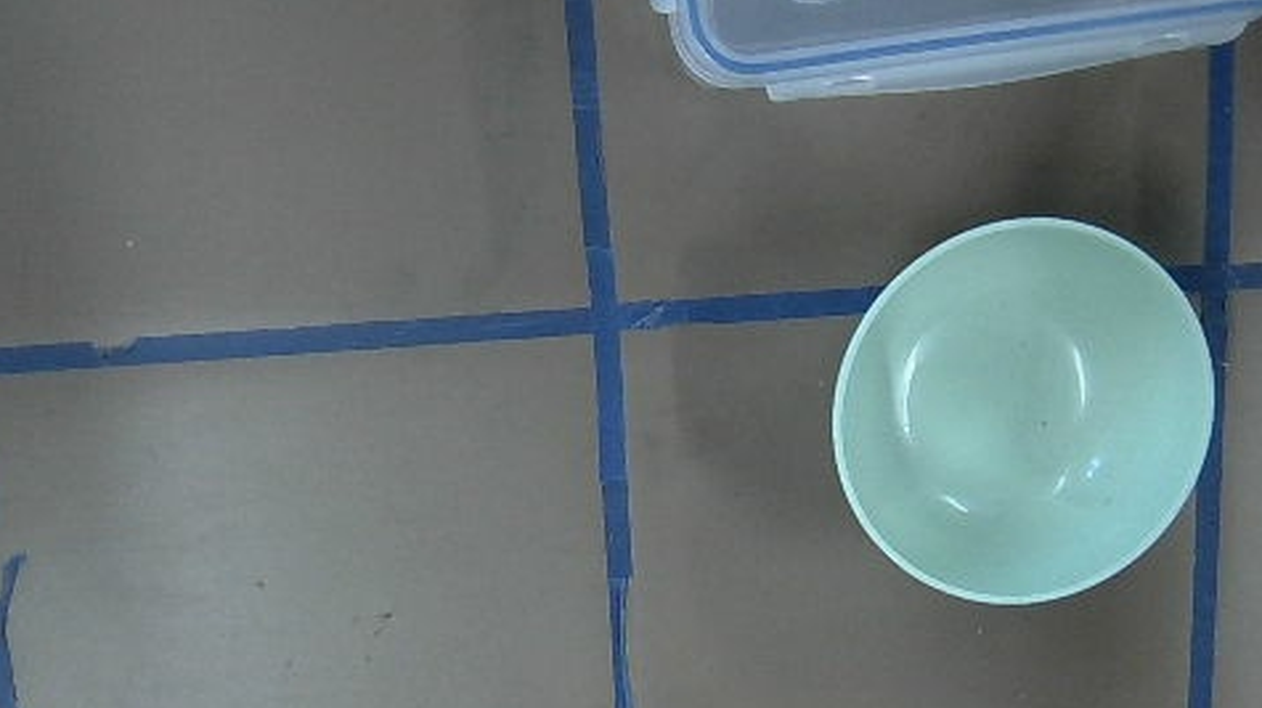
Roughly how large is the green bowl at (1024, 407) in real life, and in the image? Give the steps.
Physical size ≈ 13.5 cm
Opposite edges: (884, 550), (1163, 270)
Size in pixels = √((1163 − 884)² + (550 − 270)²) = 395 px
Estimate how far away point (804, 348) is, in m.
0.477
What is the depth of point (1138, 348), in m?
0.452
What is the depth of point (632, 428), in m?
0.479
